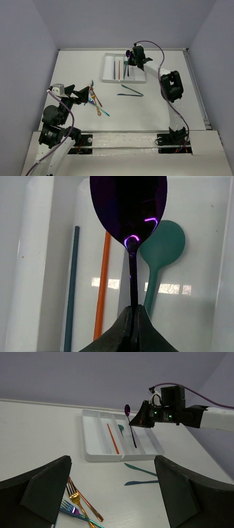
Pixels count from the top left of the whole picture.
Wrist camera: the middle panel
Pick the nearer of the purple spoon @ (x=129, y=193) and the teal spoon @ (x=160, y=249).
The purple spoon.

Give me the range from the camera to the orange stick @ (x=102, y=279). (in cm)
That's 24 cm.

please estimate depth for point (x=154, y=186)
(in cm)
It's roughly 12 cm from the lens.

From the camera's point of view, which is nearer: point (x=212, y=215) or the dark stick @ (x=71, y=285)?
Point (x=212, y=215).

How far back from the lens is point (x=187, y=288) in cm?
That's 20 cm.

